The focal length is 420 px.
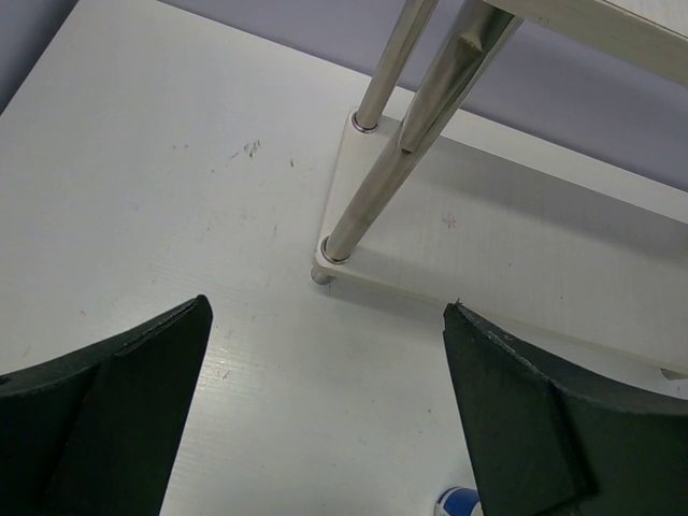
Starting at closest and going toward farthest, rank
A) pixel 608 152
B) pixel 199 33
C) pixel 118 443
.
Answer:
pixel 118 443, pixel 199 33, pixel 608 152

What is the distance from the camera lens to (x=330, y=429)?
39.8 cm

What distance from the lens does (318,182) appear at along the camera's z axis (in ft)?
1.611

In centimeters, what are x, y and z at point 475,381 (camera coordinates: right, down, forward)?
(3.6, 3.3, 11.4)

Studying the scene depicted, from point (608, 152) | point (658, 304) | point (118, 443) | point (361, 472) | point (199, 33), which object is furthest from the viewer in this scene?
point (608, 152)

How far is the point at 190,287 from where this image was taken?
1.349 feet

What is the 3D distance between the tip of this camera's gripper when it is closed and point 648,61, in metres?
0.150

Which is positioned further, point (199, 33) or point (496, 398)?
point (199, 33)

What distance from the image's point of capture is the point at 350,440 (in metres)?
0.399

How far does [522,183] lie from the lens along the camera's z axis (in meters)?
0.486

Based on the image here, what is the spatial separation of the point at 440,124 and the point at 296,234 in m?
0.266

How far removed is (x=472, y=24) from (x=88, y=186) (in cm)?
39.9

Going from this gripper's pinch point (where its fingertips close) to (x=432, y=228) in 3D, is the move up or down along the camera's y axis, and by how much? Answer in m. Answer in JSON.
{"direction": "up", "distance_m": 0.051}

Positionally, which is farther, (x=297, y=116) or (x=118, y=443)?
(x=297, y=116)

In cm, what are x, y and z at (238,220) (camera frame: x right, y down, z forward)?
(-11.1, -4.2, 44.8)

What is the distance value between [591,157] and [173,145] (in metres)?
0.589

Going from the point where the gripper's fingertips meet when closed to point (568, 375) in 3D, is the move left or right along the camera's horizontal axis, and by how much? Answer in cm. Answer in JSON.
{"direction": "right", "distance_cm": 5.1}

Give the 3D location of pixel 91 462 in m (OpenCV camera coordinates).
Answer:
(-0.048, 0.039, 0.080)

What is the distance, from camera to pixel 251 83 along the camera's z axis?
0.516 meters

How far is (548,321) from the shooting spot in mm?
428

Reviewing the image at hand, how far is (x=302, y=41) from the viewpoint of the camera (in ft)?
1.788

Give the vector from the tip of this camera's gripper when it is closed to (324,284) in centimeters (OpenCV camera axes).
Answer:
(-1.3, 0.7, 29.7)

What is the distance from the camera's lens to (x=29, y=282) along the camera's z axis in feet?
1.234

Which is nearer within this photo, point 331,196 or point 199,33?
point 331,196

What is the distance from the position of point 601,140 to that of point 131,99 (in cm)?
62.4

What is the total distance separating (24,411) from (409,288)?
1.162 feet

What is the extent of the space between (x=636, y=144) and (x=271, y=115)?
51.5cm
